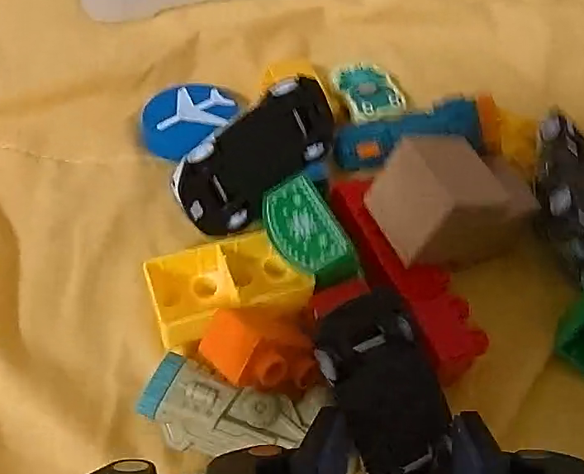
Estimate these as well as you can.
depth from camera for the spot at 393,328 6.7in
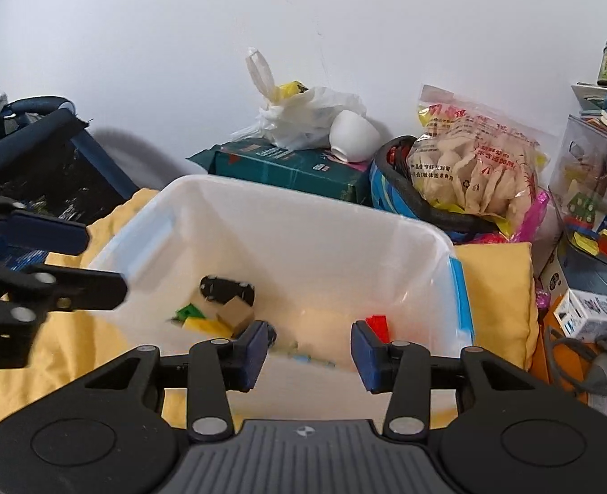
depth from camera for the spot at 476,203 17.5in
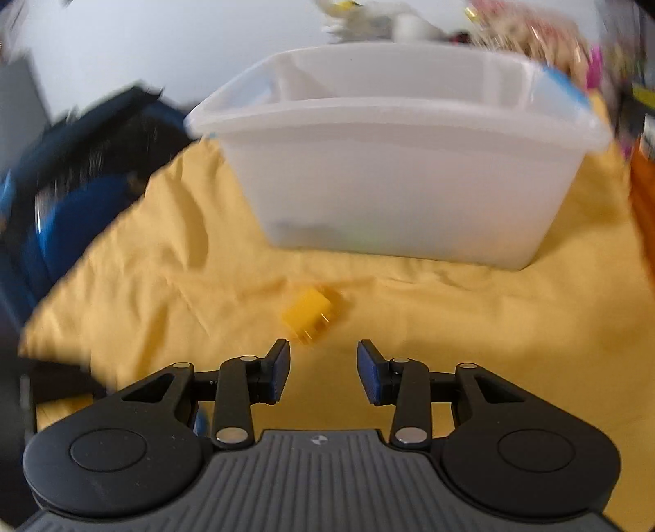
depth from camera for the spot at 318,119 5.7in
